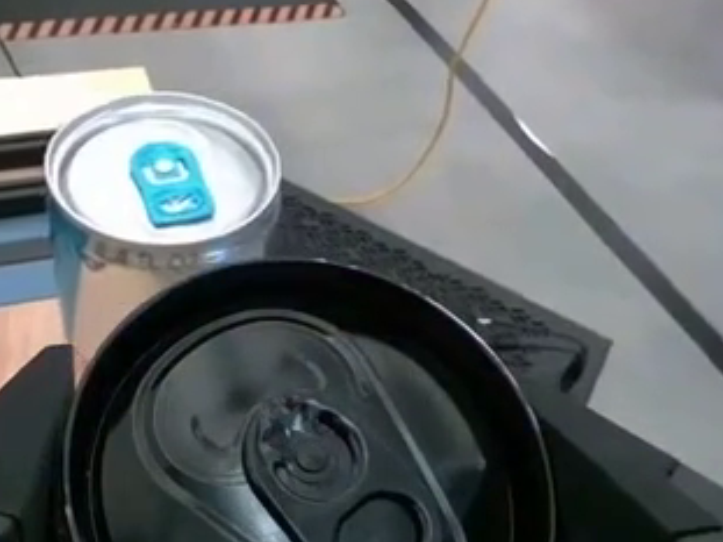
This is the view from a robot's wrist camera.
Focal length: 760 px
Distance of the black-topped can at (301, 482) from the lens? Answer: 80 mm
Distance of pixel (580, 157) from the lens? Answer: 2238 mm
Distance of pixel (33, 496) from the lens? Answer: 63 mm
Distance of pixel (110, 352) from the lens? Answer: 83 mm
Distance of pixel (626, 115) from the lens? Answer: 2437 mm
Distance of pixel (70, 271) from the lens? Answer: 154 mm
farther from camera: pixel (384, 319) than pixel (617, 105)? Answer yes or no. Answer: no
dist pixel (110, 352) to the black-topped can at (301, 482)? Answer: 26 mm
